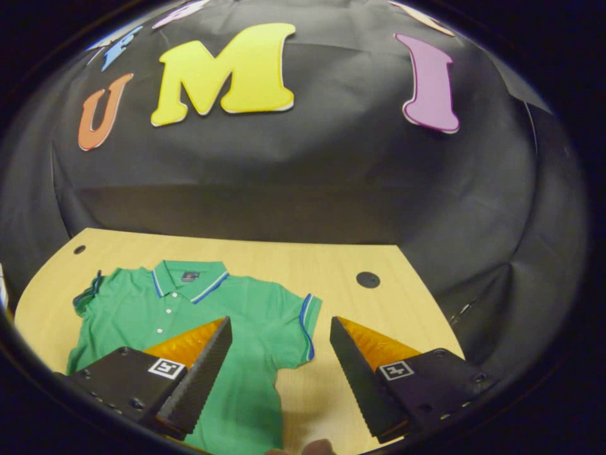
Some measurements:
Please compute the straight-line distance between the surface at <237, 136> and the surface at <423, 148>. Approximately 0.410 m
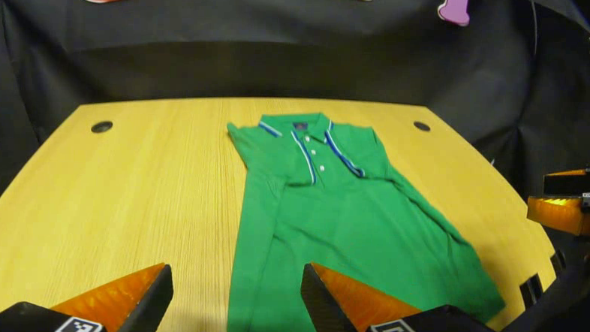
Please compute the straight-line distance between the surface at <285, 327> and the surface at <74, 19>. Approximately 0.763 m
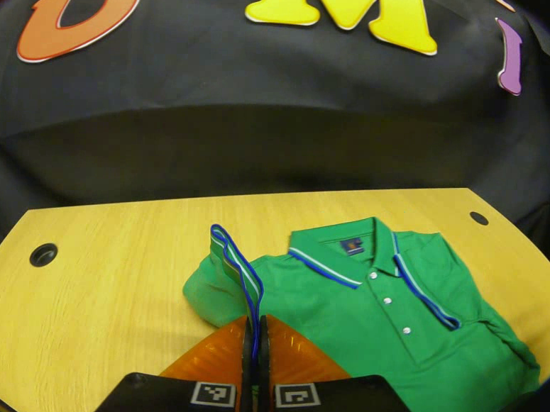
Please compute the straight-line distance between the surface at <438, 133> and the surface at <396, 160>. Approximately 0.147 m
